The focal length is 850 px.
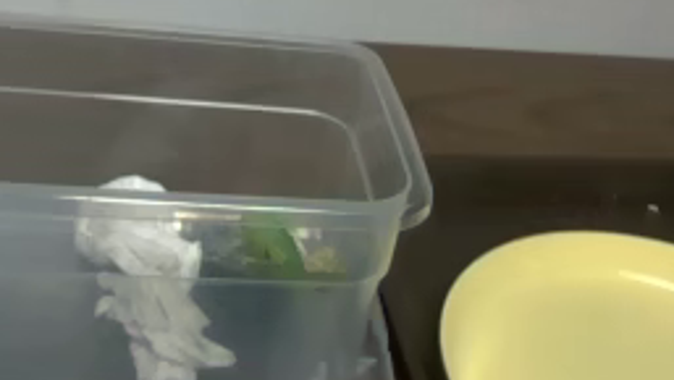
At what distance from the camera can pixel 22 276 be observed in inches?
10.07

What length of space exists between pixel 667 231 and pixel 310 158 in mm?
203

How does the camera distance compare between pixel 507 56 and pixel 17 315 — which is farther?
pixel 507 56

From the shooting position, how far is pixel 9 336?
0.271 metres

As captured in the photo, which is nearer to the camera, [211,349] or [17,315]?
[17,315]

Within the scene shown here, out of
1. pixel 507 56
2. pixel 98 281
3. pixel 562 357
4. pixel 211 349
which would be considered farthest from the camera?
pixel 507 56

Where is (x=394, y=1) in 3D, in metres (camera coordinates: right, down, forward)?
(0.040, -0.135, 0.608)

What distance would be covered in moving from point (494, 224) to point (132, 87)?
196mm

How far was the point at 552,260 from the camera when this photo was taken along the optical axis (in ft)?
1.299

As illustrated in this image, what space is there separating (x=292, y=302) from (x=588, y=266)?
0.587 ft

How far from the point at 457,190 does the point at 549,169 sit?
58 mm

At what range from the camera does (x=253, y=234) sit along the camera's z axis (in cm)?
25.5

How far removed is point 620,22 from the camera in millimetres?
649

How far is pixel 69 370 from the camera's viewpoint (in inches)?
11.04

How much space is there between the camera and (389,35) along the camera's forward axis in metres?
0.621

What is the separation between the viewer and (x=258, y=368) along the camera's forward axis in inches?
11.70

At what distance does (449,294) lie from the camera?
1.160 feet

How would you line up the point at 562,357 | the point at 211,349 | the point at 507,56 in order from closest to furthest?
the point at 211,349, the point at 562,357, the point at 507,56

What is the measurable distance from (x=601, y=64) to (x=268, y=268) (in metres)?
0.453

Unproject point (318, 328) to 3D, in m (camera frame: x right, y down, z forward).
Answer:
(-0.007, 0.047, 0.289)

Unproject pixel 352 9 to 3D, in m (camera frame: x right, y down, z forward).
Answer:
(0.010, -0.129, 0.606)

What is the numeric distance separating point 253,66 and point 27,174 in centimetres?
11.4

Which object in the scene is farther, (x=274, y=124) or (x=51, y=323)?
(x=274, y=124)
